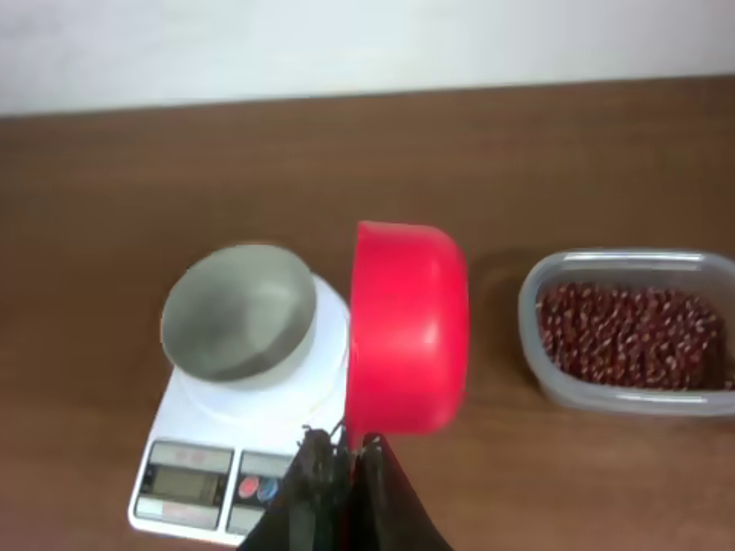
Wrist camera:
### What's the length of the vector from pixel (35,449) to pixel (574,221)? Measure in mm. Digits only.
530

### Let me know whether pixel (695,172) is farther from the camera than 700 millimetres.
no

### What depth does the camera see pixel (198,397) at? Measure in mm. Digits only.
385

### Need depth of pixel (343,270) from the camera. Measure in mm. Digits only.
483

